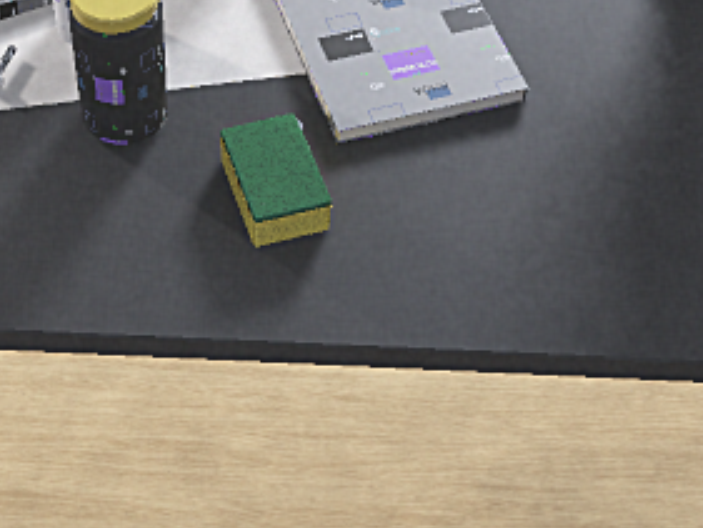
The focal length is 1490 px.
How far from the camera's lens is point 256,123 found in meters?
1.199

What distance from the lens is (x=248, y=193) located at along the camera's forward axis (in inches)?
45.53

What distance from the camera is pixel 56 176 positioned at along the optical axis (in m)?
1.202

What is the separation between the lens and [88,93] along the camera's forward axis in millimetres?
1180
